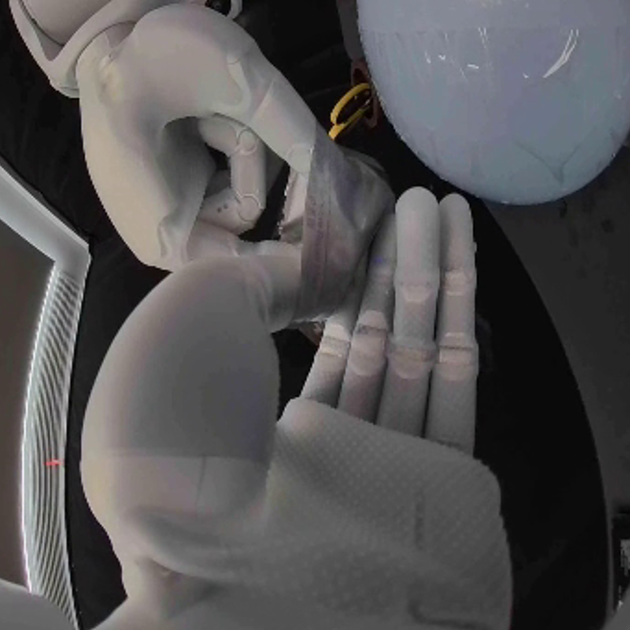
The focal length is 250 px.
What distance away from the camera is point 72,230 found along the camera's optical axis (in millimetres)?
991

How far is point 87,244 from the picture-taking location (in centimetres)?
109.0

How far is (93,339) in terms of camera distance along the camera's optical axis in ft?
2.963

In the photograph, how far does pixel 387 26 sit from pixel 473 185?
0.078m

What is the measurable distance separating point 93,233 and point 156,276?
2.616ft

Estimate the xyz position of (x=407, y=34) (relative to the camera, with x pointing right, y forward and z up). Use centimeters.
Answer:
(4.4, 7.7, 9.4)

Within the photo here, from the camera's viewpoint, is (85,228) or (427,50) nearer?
(427,50)

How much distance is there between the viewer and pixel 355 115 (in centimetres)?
30.2

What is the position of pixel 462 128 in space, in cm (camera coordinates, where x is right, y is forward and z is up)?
(6.8, 8.9, 6.4)

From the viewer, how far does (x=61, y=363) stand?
2.759 feet

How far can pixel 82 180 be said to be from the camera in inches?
32.96

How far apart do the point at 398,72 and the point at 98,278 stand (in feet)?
4.976

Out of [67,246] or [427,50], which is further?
[67,246]

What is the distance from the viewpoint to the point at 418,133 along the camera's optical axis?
4.46 inches

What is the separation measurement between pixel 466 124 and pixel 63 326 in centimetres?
159.6

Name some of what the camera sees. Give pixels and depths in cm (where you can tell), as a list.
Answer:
- pale blue balloon [501, 17]
- yellow scissors handle [353, 115]: 30.0 cm

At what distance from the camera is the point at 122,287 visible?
36.64 inches
